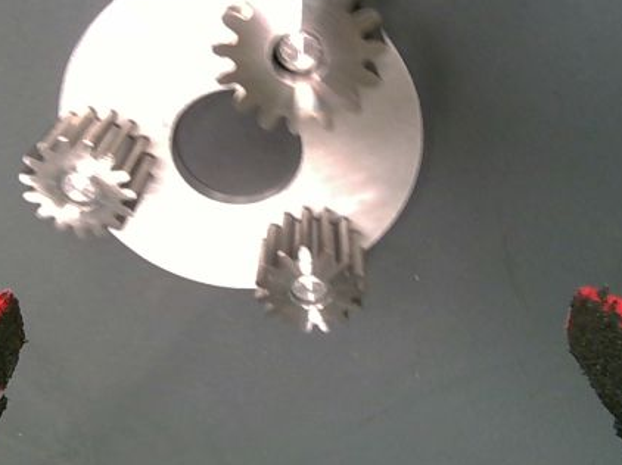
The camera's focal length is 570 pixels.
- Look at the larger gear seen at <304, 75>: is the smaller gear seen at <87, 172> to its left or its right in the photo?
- left
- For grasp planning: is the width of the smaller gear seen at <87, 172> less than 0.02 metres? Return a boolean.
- false
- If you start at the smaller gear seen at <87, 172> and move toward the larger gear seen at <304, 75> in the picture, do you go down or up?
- up
